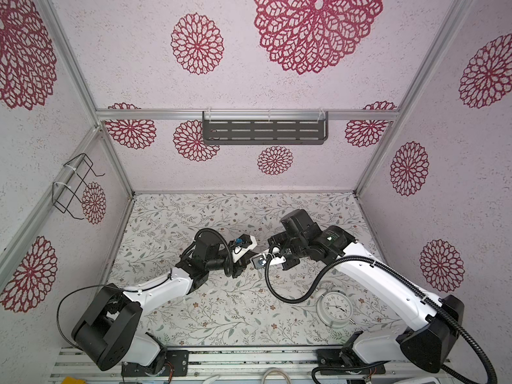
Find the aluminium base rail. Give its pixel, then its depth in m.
(211, 364), 0.770 m
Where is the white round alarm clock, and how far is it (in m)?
(334, 309), 0.826 m
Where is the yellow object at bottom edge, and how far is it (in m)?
(69, 382), 0.709 m
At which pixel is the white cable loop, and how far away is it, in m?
(264, 376), 0.720 m
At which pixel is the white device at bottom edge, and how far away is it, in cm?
(428, 382), 68.7 cm
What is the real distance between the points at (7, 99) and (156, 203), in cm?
66.7
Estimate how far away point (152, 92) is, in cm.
89.5
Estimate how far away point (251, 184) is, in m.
1.260
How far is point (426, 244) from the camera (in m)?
0.853
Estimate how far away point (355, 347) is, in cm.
63.6
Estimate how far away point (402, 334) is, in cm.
48.6
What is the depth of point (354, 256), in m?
0.491
